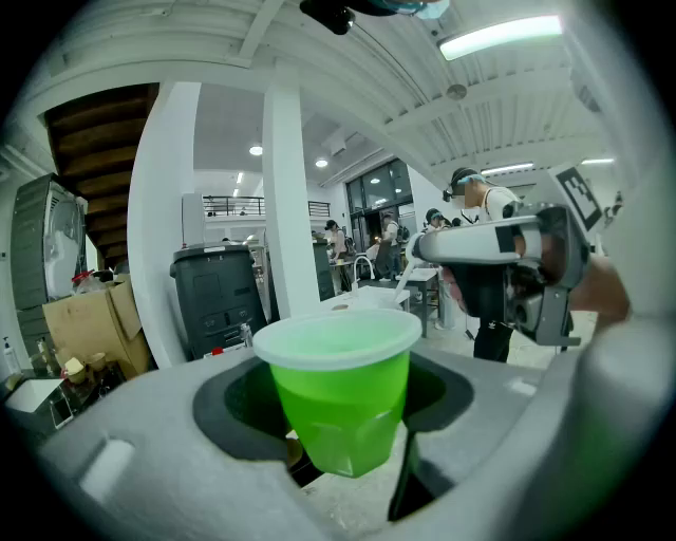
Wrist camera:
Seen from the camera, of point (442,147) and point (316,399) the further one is point (442,147).
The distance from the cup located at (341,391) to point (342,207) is 6.01 m.
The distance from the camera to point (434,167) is 2.75 m.
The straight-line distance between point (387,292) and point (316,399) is 1.42 m.
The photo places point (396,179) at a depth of 4.24 m.
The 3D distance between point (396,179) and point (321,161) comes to 2.52 m.
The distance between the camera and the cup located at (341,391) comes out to 0.06 m.
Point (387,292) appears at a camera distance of 1.40 m.
